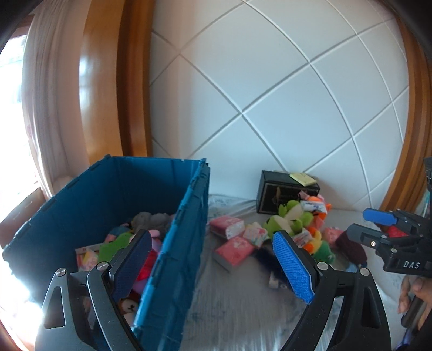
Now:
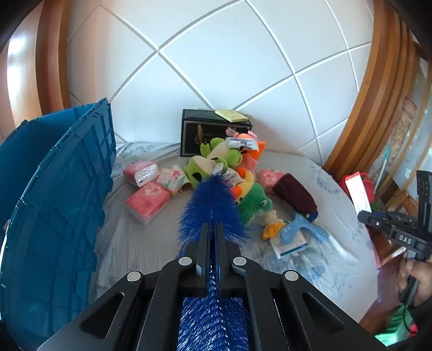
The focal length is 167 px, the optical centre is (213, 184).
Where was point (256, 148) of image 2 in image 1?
[325, 211]
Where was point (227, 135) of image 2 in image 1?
[301, 198]
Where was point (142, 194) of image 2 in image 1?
[232, 246]
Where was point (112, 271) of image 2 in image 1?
[196, 308]
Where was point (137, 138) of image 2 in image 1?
[215, 191]
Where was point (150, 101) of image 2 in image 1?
[232, 159]
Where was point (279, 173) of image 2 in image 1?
[339, 230]
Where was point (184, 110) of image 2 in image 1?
[263, 171]
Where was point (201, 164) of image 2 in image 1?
[281, 224]
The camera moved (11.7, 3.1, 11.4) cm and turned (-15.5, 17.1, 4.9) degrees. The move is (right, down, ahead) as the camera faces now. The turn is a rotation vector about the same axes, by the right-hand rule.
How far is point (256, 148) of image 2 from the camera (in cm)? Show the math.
Same point in image 1: (325, 211)
Lens distortion: too large to triangulate
Depth by eye: about 53.1 cm
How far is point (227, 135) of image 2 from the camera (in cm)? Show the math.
Same point in image 1: (301, 198)
Lens distortion: too large to triangulate
Depth by eye: about 64.1 cm
